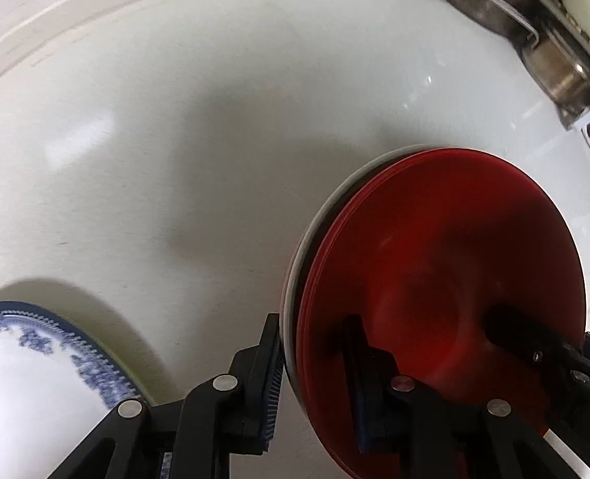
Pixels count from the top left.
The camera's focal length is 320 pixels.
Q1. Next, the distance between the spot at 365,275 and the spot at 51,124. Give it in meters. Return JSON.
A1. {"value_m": 0.272}

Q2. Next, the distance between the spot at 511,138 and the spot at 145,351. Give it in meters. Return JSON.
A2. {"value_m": 0.392}

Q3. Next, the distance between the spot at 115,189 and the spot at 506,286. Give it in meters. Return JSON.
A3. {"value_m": 0.243}

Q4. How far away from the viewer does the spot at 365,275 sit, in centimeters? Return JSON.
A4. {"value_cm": 13.5}

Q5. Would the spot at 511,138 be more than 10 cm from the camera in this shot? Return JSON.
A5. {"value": true}

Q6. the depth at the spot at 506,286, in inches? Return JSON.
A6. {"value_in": 5.0}

